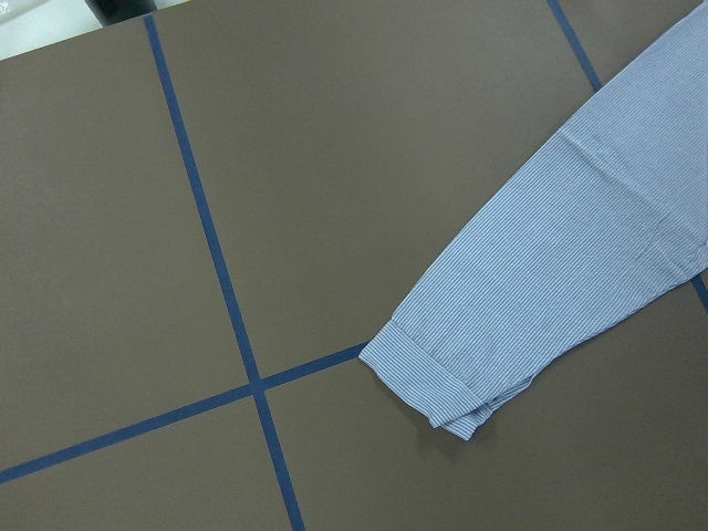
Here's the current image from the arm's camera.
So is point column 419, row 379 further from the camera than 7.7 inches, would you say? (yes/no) Yes.
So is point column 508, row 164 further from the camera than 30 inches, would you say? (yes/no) No.
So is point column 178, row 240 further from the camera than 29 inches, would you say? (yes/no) No.
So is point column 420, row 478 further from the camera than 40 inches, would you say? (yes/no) No.
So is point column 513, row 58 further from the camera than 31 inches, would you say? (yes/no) No.
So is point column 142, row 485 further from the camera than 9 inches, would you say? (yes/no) Yes.
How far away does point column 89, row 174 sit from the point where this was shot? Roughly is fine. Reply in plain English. Looks like 20 inches.
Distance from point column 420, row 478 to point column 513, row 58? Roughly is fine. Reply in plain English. Estimated: 16 inches.
